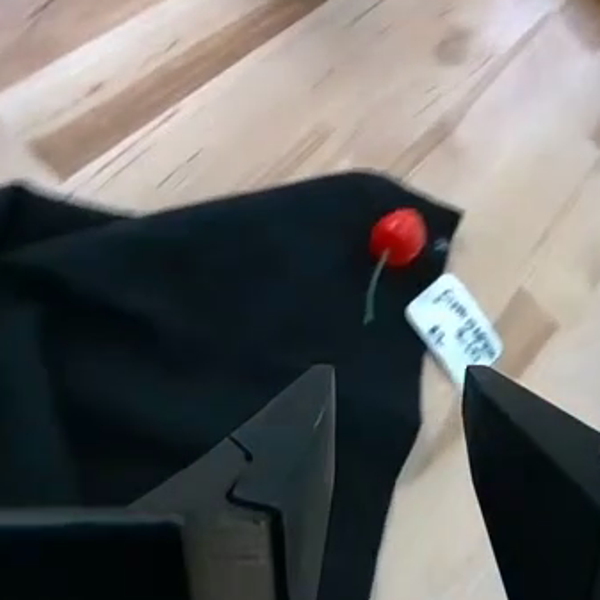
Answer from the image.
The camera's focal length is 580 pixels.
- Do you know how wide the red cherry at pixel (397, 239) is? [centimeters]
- About 2.6 centimeters across.
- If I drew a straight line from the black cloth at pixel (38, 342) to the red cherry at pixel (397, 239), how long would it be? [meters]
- Roughly 0.150 meters in a straight line.
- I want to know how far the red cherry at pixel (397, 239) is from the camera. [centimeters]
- It's about 26.3 centimeters away.
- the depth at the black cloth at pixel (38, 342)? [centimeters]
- About 18.7 centimeters from the camera.
